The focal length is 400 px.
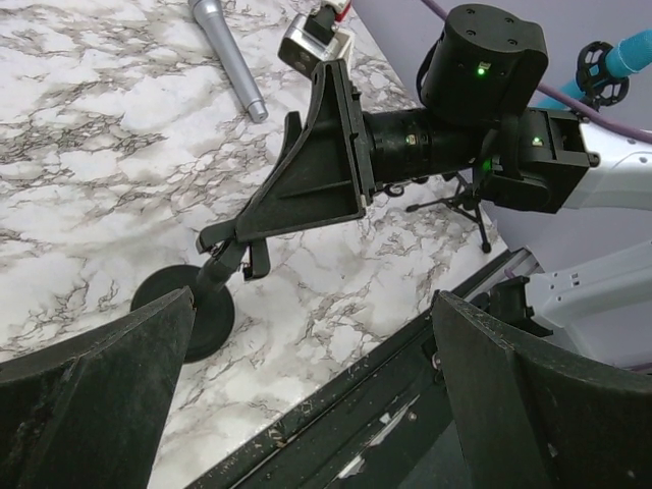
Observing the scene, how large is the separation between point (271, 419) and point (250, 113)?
42.9 cm

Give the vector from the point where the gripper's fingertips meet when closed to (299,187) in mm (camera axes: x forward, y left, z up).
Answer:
(103, 12, 57)

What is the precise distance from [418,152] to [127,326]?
0.811 ft

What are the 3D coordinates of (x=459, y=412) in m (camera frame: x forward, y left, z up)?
(0.119, -0.039, -0.049)

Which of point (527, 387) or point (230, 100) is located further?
point (230, 100)

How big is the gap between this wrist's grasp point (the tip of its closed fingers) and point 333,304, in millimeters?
404

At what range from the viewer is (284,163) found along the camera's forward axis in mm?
248

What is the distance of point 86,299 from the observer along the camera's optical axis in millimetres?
400

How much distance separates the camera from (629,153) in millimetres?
299

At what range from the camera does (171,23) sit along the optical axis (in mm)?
606

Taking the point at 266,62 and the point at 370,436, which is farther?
the point at 266,62

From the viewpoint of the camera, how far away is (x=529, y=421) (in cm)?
7.8

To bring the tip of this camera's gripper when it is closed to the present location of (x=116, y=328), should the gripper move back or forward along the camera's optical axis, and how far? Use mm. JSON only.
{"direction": "back", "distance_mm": 46}

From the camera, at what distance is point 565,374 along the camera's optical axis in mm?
71

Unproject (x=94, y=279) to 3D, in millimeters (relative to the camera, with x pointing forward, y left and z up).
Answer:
(412, 244, -32)

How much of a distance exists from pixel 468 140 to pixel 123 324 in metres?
0.27

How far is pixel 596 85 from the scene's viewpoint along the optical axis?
57.6cm

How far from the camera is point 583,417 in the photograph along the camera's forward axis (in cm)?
6.1

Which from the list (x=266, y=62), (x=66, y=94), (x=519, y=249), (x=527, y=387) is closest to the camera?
(x=527, y=387)

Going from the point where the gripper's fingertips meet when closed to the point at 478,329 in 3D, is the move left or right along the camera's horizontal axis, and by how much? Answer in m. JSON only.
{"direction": "right", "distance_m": 0.045}

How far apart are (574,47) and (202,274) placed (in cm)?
71.7

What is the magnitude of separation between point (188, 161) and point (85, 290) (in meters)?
0.21

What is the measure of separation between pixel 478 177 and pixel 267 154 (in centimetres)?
36.3

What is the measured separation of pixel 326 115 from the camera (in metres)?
0.25

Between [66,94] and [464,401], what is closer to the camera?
[464,401]

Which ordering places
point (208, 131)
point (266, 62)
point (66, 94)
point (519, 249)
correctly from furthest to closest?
point (519, 249)
point (266, 62)
point (208, 131)
point (66, 94)

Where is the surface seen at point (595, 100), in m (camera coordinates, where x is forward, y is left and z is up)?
(0.593, -0.401, 0.224)
